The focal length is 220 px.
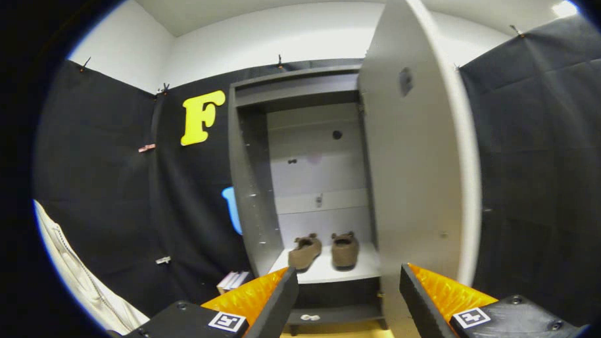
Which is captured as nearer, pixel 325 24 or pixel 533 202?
pixel 533 202

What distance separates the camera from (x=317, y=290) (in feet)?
2.184

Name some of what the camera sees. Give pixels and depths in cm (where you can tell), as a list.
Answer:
- cabinet door (416,158)
- shoe cabinet (252,199): 57.0 cm
- shelf (363,270): 48.5 cm

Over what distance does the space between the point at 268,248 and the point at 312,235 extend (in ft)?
0.673

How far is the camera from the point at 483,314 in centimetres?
4.2

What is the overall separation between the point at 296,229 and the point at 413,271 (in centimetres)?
70.6

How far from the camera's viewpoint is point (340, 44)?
3.039ft

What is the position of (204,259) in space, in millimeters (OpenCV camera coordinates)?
(-482, 465, 864)

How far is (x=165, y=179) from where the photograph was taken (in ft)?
2.957

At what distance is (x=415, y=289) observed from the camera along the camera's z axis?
0.301 feet

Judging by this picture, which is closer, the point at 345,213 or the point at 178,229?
the point at 345,213

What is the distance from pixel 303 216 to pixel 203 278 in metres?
0.649

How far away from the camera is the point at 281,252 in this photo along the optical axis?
0.732 metres

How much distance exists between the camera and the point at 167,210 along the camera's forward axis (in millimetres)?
885

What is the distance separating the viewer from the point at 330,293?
63.1 centimetres

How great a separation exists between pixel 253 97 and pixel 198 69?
2.597 ft

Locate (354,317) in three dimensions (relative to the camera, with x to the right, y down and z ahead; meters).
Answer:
(0.126, 0.493, 0.469)
